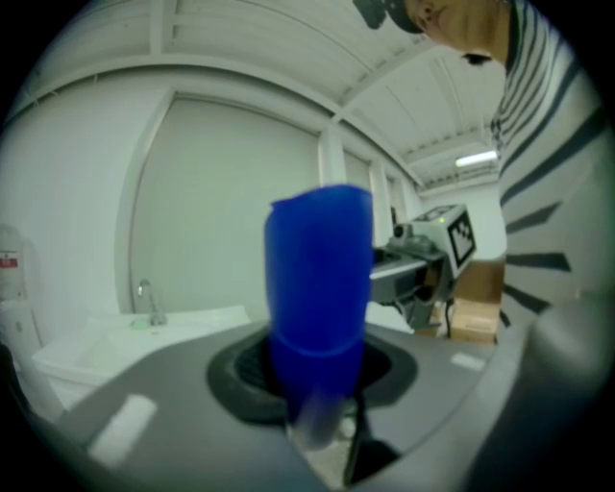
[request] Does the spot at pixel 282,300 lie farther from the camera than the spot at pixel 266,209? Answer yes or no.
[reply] No.
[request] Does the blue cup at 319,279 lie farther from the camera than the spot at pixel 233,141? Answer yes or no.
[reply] No.
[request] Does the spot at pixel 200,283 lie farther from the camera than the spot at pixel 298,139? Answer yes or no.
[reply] No.
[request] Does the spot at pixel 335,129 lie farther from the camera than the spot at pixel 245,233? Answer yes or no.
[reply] Yes.
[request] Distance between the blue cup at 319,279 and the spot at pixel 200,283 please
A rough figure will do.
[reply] 42 in.
